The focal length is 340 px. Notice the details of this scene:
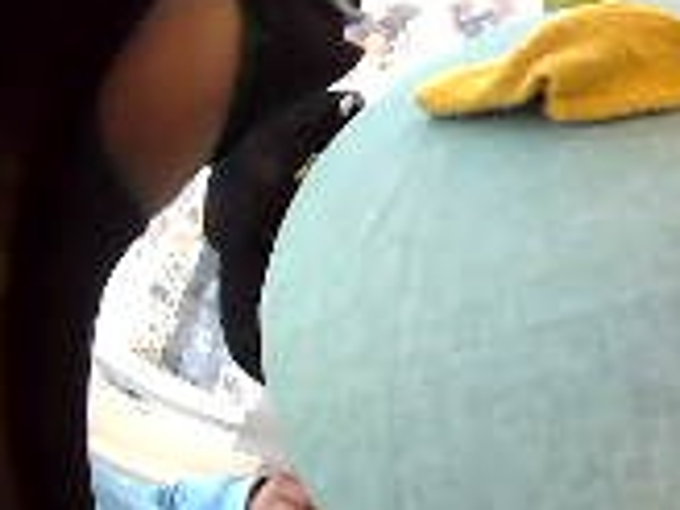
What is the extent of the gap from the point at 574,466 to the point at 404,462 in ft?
0.251

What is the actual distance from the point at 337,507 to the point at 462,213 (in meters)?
0.182

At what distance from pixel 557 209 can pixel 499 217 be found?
1.37 inches

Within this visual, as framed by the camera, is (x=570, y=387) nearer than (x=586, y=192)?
Yes

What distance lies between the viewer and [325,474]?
165 mm

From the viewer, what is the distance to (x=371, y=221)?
0.269 meters

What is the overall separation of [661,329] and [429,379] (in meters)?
0.108

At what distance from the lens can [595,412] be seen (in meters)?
0.089

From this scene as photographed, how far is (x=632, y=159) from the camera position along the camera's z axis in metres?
0.148

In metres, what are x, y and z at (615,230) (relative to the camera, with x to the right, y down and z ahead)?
(0.129, -0.018, 0.127)

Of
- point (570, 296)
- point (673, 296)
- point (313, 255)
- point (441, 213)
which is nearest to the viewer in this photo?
point (673, 296)

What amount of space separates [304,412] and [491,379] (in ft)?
0.394

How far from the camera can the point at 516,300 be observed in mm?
142

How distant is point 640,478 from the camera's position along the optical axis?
0.064 meters

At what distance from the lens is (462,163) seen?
24.7 cm

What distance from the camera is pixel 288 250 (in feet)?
1.119

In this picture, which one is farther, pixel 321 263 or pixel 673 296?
pixel 321 263

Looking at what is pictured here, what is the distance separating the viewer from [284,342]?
0.836 ft

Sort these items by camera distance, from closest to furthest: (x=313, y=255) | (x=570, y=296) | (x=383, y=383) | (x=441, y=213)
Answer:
(x=570, y=296) → (x=383, y=383) → (x=441, y=213) → (x=313, y=255)

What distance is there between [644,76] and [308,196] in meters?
0.336

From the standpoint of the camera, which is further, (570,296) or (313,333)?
(313,333)

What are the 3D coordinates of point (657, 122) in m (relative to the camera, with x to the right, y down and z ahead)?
(0.196, -0.111, 0.156)

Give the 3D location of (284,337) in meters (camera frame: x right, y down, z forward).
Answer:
(-0.045, 0.055, 0.258)
